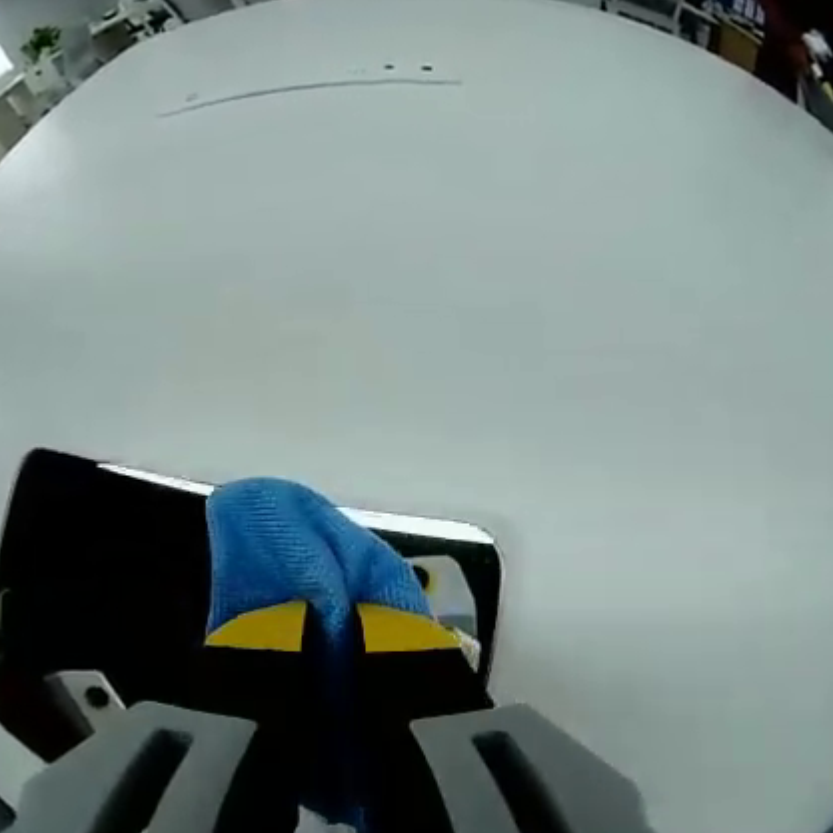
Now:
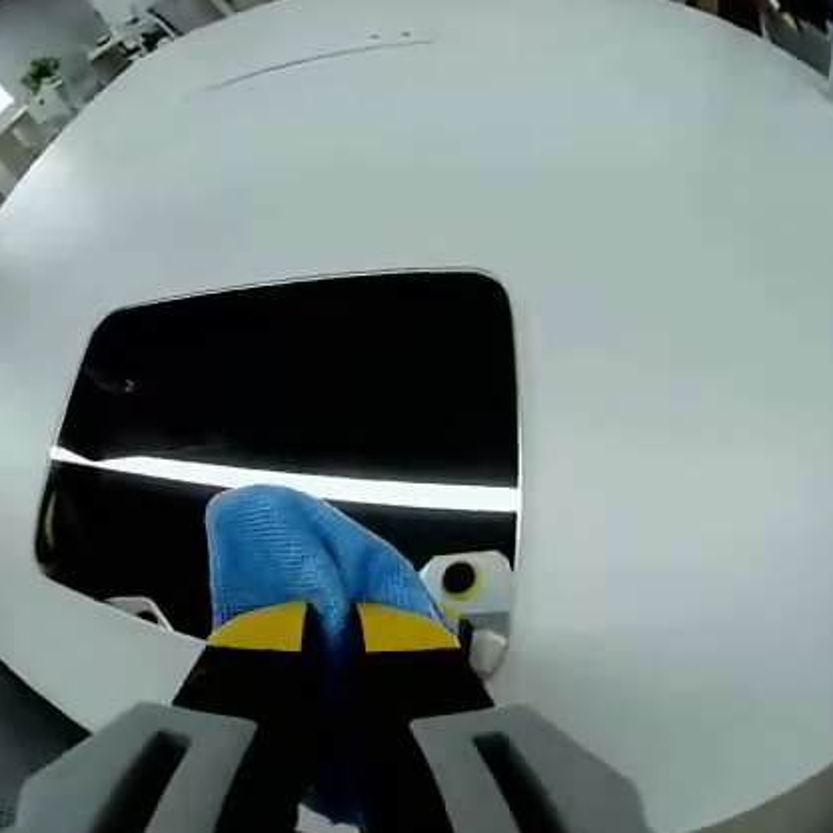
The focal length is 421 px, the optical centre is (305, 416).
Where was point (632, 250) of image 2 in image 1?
[669, 469]
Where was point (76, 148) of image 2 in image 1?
[48, 153]
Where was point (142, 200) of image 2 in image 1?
[97, 264]
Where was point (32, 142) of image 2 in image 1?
[26, 112]
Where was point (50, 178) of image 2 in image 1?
[16, 187]
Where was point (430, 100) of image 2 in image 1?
[463, 181]
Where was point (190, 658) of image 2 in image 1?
hidden
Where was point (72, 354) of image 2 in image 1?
[12, 471]
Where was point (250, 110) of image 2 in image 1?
[238, 151]
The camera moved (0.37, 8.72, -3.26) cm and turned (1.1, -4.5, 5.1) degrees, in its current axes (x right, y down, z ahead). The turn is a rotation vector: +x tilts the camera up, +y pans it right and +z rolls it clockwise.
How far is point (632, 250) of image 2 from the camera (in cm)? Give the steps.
Same point in image 1: (669, 469)
Lens distortion: too large to triangulate
Depth by eye: about 14.0 cm
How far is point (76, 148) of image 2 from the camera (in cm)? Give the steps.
Same point in image 1: (48, 153)
Lens distortion: too large to triangulate
Depth by eye: about 45.6 cm
